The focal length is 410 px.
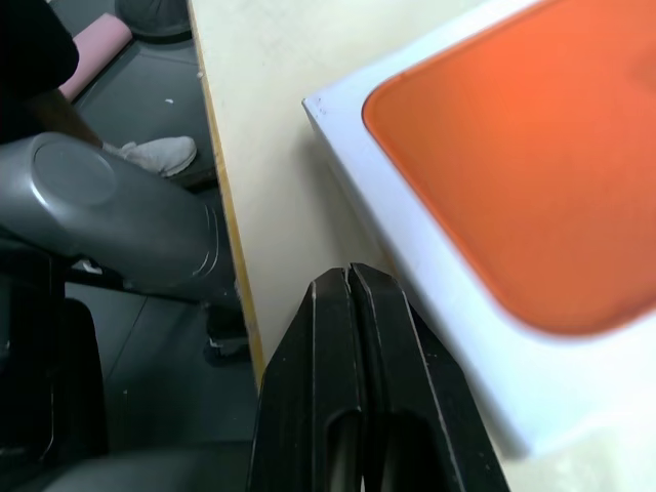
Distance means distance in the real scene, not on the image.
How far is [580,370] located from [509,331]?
0.01m

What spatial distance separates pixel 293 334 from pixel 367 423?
0.061 ft

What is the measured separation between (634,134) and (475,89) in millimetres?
39

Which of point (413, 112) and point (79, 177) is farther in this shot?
point (79, 177)

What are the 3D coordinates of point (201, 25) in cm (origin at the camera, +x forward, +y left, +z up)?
(19.1, 5.9, 10.5)

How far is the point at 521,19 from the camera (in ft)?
0.38

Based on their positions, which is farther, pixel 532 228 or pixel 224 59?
pixel 224 59

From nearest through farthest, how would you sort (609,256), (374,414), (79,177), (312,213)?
1. (374,414)
2. (609,256)
3. (312,213)
4. (79,177)

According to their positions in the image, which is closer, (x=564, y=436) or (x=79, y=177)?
(x=564, y=436)

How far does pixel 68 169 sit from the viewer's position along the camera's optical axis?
0.29m

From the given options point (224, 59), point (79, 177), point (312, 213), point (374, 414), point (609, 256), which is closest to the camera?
point (374, 414)

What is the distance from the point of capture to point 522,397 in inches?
2.77

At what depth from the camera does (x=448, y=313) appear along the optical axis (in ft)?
0.26

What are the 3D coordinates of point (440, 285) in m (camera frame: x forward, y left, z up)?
(0.082, -0.024, -0.008)

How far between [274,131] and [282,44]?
0.05 m

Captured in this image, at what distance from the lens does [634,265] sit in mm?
79

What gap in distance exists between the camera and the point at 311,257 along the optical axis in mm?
119

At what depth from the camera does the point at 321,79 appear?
167 mm

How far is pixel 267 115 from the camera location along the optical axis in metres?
0.16

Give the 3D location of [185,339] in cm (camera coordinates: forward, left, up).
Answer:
(81.7, 28.2, -19.3)

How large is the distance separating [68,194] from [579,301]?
31.3cm

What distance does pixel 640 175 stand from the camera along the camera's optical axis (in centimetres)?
9.0

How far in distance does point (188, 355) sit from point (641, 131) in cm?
83.1
